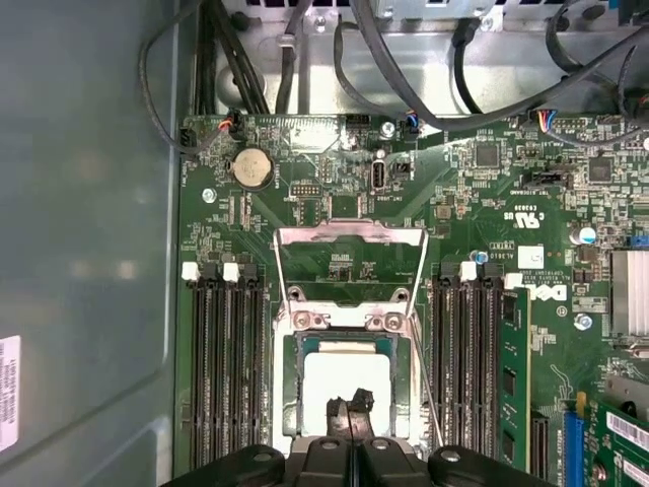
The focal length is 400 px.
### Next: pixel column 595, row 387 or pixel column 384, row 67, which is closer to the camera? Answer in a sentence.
Looking at pixel column 595, row 387 and pixel column 384, row 67, what sits nearer the lens is pixel column 384, row 67.

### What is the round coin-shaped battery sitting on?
The round battery is on the green circuit board.

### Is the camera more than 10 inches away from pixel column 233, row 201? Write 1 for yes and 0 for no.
0

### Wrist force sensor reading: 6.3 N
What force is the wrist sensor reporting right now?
The wrist force sensor is reporting 6.3 N.

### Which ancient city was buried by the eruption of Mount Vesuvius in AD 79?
Pompeii was buried by the eruption of Mount Vesuvius in AD 79.

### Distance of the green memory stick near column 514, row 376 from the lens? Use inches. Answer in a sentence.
The distance between the lens and the green memory stick near column 514, row 376 is 7.3 inches.

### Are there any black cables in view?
Yes, several black cables run across the top of the view.

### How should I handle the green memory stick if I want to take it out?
With the power off and yourself grounded, release the latches and lift it straight up by its edges without touching the metal contacts.

